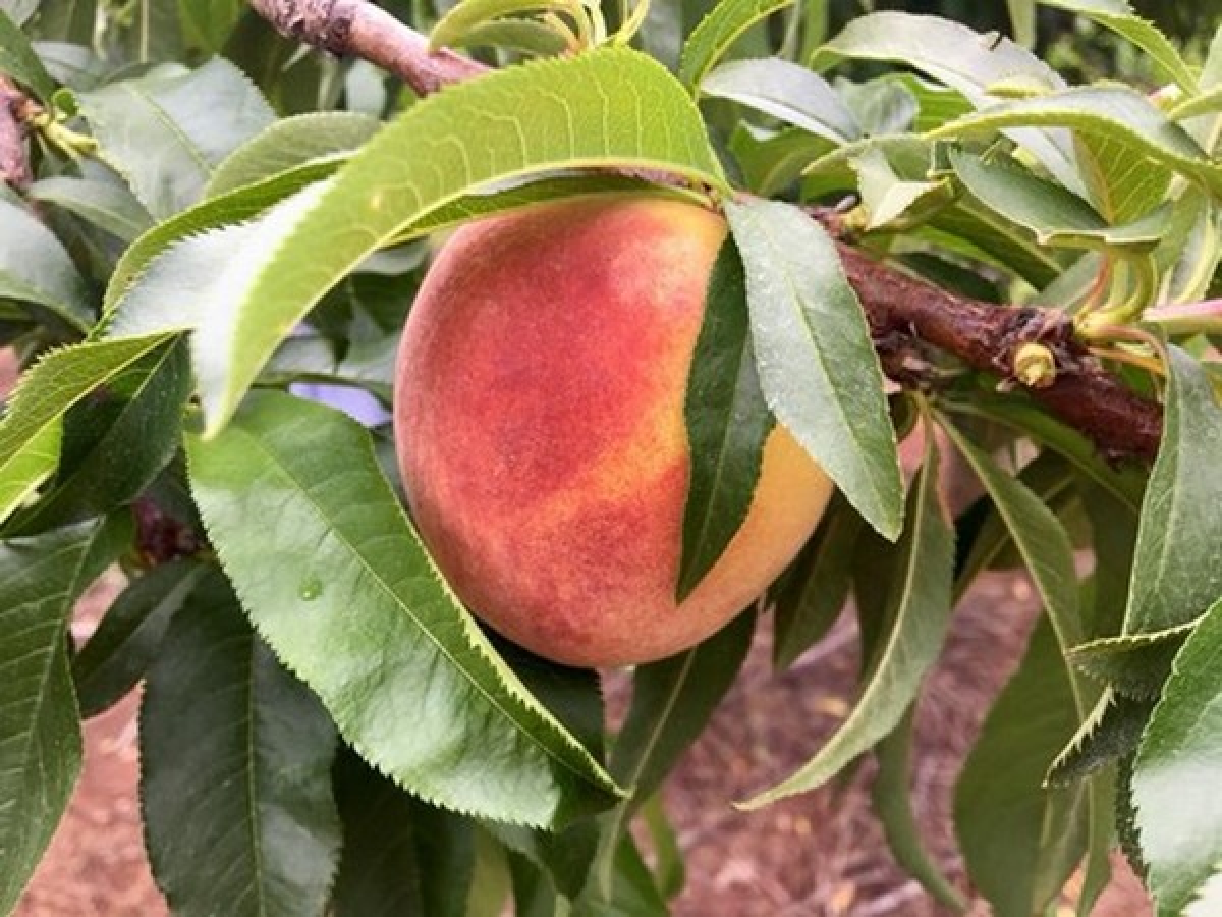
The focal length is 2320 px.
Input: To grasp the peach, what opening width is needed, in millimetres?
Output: 79
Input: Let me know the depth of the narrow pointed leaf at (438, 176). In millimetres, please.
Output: 327
